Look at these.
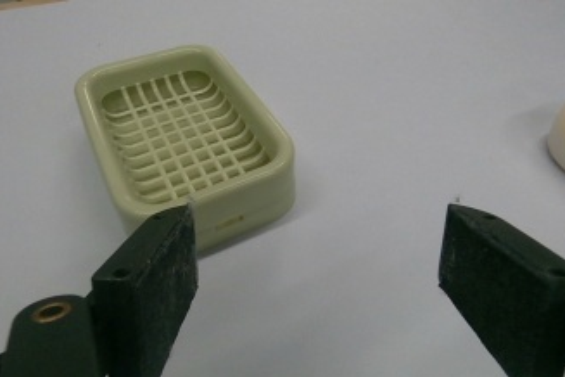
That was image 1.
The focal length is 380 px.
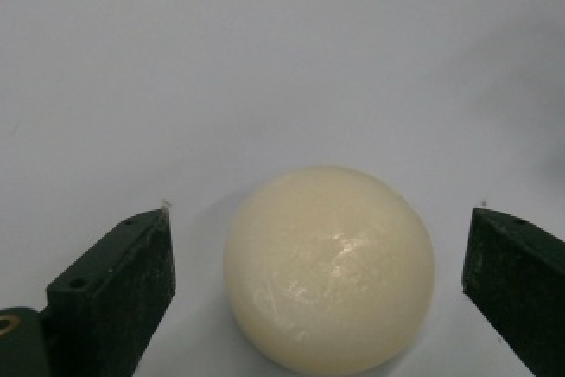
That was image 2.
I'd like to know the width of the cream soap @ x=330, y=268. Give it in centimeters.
Side to side, the width of the cream soap @ x=330, y=268 is about 6.7 centimeters.

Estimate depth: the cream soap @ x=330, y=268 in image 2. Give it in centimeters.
From where the picture was taken, the cream soap @ x=330, y=268 in image 2 is about 10.6 centimeters away.

